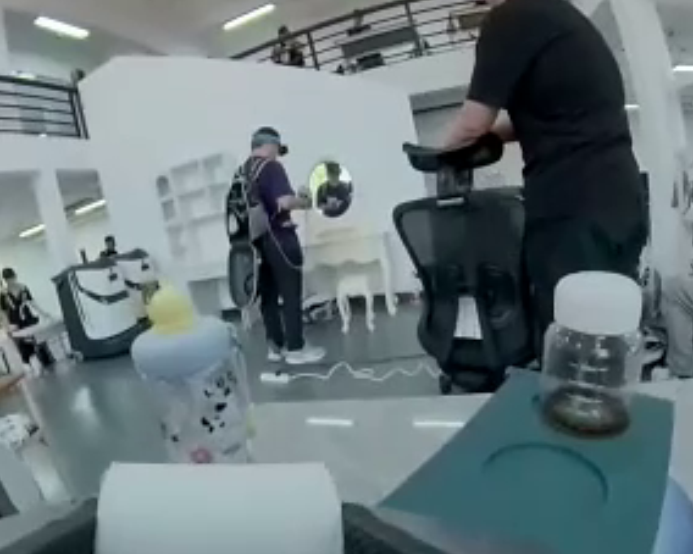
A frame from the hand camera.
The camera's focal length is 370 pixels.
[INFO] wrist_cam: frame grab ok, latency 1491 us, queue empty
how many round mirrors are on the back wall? There is one round mirror on the wall.
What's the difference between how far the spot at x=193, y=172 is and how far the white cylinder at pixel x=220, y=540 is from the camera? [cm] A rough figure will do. 373 cm farther.
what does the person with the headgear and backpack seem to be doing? They seem to be working at the white dressing table with the mirror while wearing head-mounted gear, though the exact task isn't clear.
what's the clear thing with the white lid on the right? It's a clear bottle or jar with something dark in the bottom.
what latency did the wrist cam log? 1491 us
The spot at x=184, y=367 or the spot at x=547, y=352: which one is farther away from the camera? That would be the spot at x=547, y=352.
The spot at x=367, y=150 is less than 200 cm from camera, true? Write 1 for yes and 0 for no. 0
